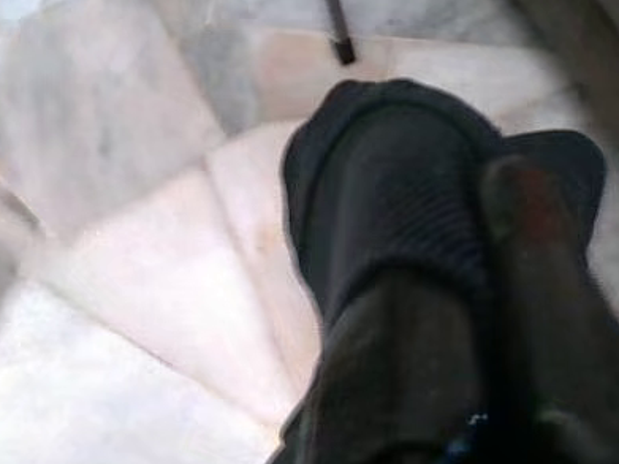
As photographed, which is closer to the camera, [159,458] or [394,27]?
[159,458]

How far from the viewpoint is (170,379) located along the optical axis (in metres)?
0.705

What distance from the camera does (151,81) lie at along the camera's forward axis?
84.9 centimetres

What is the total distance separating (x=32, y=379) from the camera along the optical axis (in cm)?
71.9

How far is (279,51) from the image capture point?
0.847m

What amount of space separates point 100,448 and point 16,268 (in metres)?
0.232

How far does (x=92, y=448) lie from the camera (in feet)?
2.253

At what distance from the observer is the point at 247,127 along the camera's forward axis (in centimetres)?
81.1

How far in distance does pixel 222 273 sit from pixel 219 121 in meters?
0.199

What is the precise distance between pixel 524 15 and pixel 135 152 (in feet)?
1.761

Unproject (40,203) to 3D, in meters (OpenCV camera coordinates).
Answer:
(-0.316, -0.034, 0.799)

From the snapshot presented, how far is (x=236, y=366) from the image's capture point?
27.66 inches

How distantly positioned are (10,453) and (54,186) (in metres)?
0.305

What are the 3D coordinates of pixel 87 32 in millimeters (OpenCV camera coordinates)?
(-290, -263, 886)

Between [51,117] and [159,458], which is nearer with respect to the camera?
[159,458]

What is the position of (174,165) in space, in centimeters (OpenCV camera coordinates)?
(-16.0, -8.0, 80.1)

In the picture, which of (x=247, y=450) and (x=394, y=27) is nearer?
(x=247, y=450)

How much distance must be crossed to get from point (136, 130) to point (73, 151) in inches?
3.13

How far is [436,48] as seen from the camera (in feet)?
2.730

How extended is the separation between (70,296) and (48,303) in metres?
0.025

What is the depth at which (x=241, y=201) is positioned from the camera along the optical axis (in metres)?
0.774
